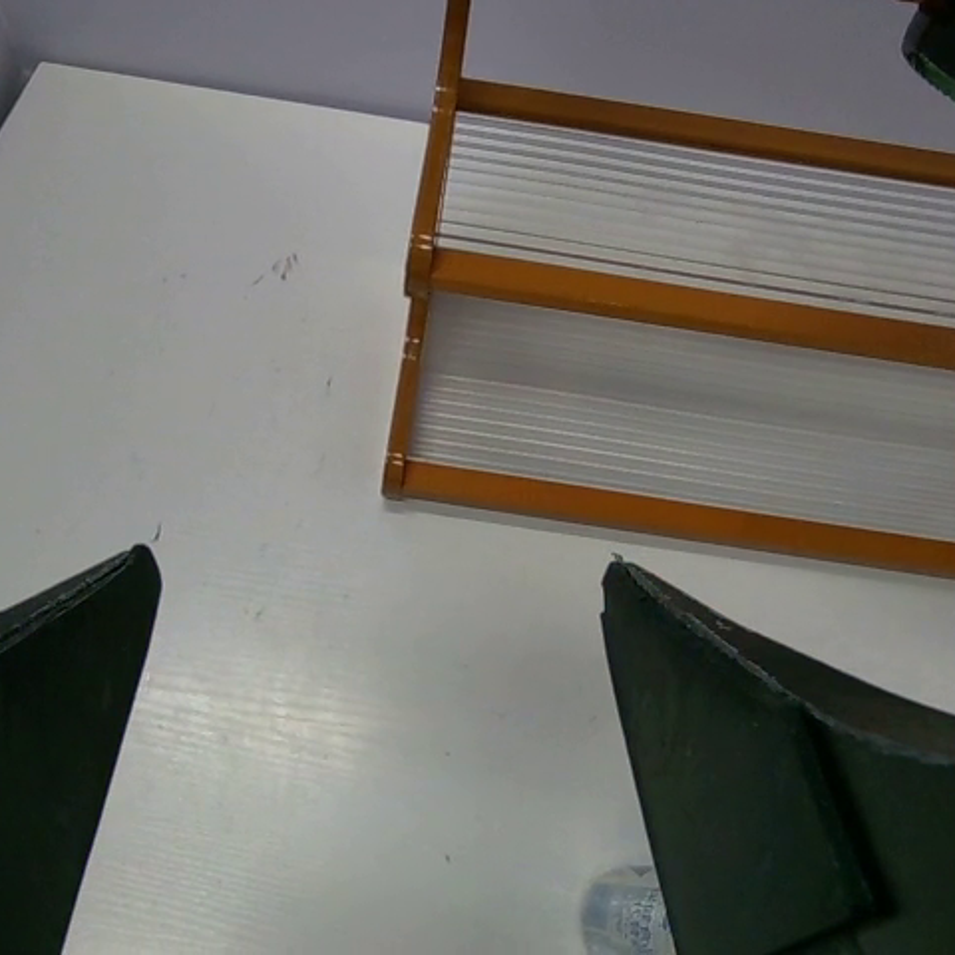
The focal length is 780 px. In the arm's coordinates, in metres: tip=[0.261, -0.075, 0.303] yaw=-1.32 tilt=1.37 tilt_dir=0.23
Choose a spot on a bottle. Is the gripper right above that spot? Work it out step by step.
Bottle: at (621, 916)
Going straight down, the gripper lands at: (343, 778)
Error right in the image ≈ 0.141 m
Error up in the image ≈ -0.062 m
Image right, in the arm's axes = (cos(yaw), sin(yaw)) = (cos(-1.32), sin(-1.32)) = (0.248, -0.969)
Image up, in the arm's axes = (-sin(yaw), cos(yaw)) = (0.969, 0.248)
Move = error right * image right + error up * image up = 0.141 * (0.248, -0.969) + (-0.062) * (0.969, 0.248) = (-0.025, -0.152) m
Goal = tip + move = (0.261, -0.075) + (-0.025, -0.152) = (0.236, -0.227) m
Distance to move = sqrt((-0.025)^2 + (-0.152)^2) = 0.154 m
Lined up (within 0.02 m)? 0.154 >= 0.02, so no
